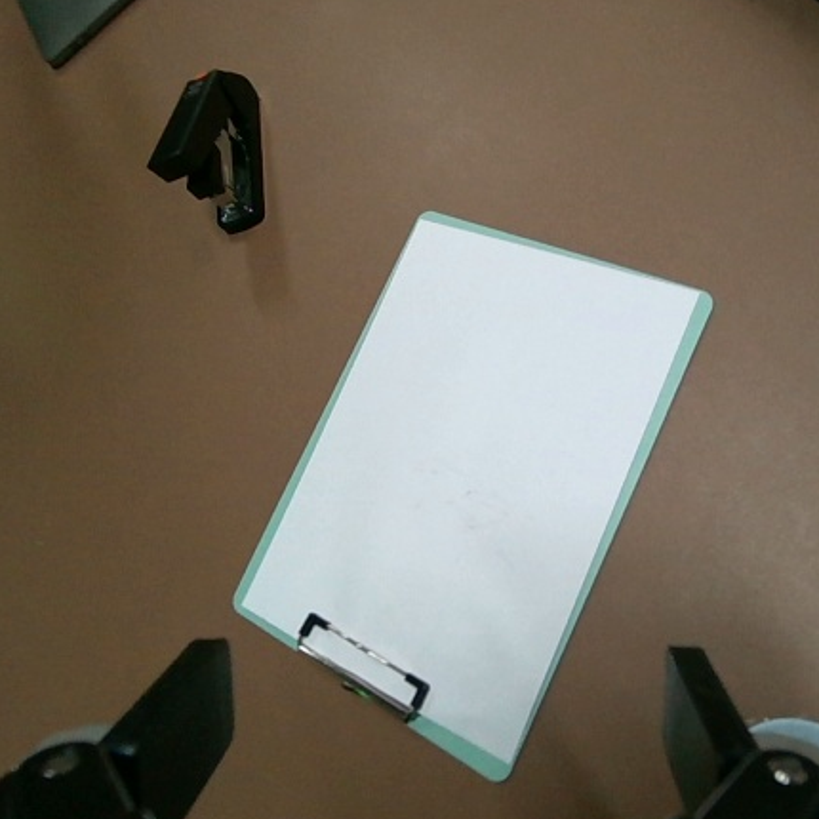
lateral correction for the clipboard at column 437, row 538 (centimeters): left by 2.8
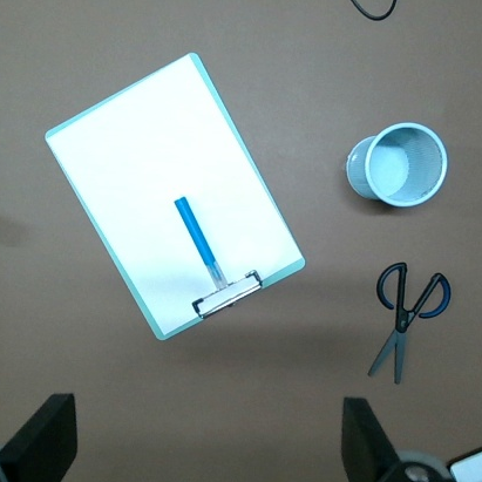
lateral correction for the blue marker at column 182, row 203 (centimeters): left by 6.2
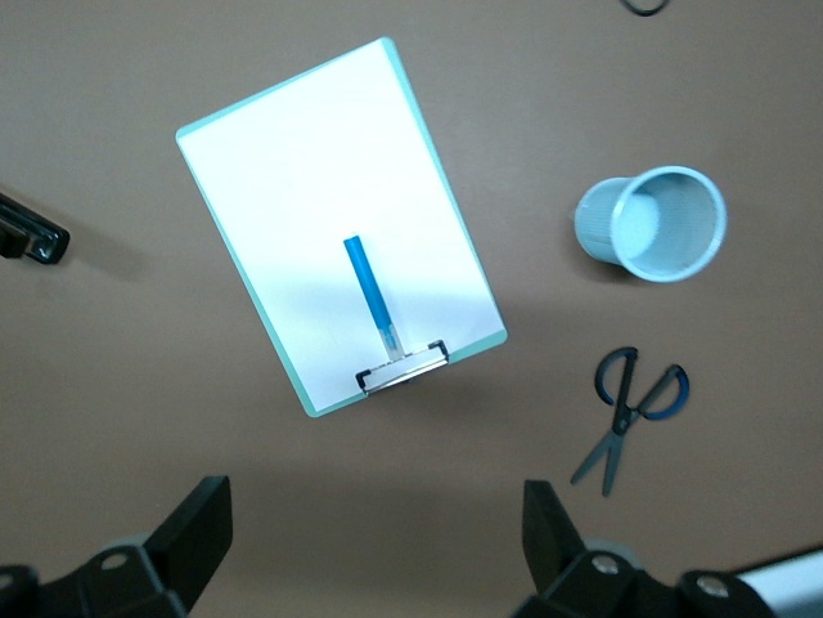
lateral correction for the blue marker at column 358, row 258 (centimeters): left by 4.0
